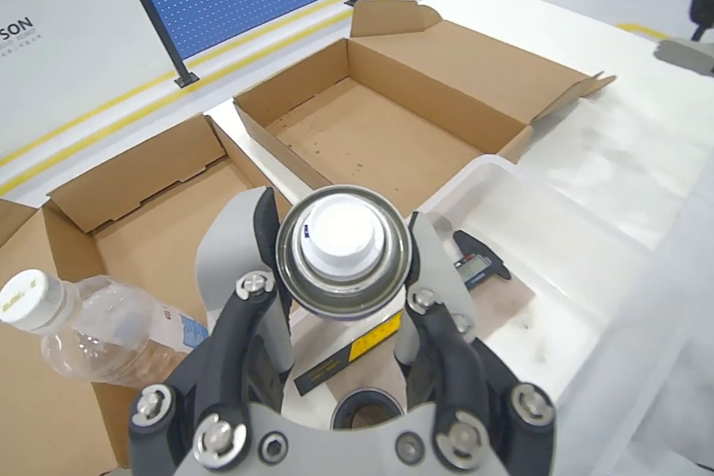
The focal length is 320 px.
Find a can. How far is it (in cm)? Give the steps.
Pixel: (343, 244)
Opposite edges: (276, 252), (411, 252)
Apparent size = 411 - 276 = 135 px
True size: about 4.5 cm
Distance from the camera = focal length * true size / apparent size = 320 * 4.5 / 135 = 10.7 cm
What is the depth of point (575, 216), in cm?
26.4
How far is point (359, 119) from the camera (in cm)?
48.5
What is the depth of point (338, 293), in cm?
10.2
